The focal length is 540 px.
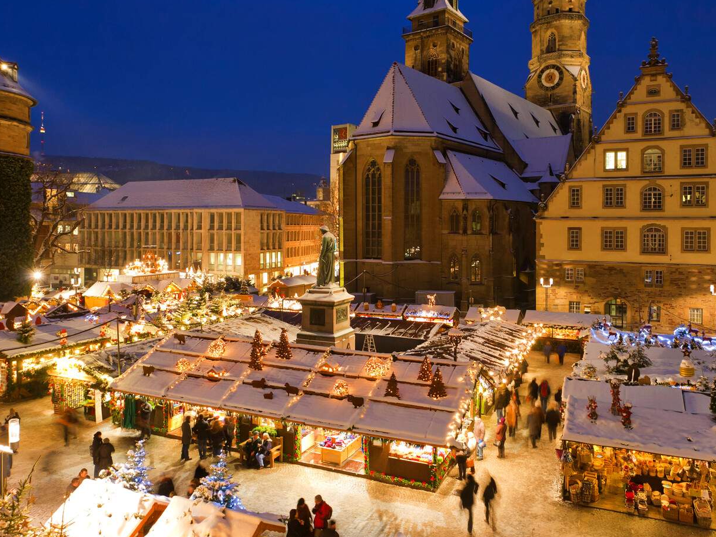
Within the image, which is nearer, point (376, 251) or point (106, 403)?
point (106, 403)

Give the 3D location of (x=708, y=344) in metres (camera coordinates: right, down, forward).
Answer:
(14.76, 3.18, 22.62)

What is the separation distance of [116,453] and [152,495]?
827 centimetres

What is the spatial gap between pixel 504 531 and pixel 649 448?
374cm

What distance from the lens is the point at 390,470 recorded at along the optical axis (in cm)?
1520

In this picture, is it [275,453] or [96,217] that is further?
[96,217]

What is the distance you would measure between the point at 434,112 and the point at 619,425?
115ft

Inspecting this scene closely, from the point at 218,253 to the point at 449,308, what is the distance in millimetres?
40753

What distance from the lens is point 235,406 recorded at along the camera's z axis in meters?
15.5

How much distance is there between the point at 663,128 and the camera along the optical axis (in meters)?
30.0

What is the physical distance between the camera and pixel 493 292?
39.5 m

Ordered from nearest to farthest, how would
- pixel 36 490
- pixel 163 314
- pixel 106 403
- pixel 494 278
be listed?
pixel 36 490 < pixel 106 403 < pixel 163 314 < pixel 494 278

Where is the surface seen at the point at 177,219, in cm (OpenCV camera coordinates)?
(-2191, -610, 6614)

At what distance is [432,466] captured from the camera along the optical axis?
1461 cm

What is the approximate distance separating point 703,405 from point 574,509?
4141mm

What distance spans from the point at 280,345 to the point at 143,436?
19.8 ft

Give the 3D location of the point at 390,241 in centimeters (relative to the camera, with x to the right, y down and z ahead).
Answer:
(257, -219, 4189)

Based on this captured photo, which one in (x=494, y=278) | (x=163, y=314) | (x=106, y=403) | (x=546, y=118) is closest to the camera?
(x=106, y=403)

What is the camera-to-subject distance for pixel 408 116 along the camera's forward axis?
42148mm

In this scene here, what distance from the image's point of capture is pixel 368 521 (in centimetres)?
1311

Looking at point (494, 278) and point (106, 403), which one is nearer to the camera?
point (106, 403)

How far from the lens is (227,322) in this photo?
24430mm

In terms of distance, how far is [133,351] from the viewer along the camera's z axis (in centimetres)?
2070
